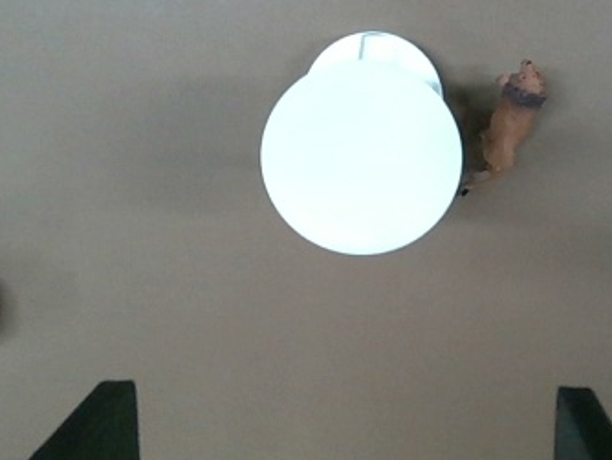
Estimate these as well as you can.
Along the viewing direction, how far away is the lion statue @ column 512, row 120?
Answer:
Around 0.545 m.
Say which is more distant from the camera: point column 343, row 352 or the white container @ column 360, row 164.
Answer:
Point column 343, row 352.
From the viewpoint of this shot, is point column 134, row 281 under 0.34 m away?
Answer:
No.
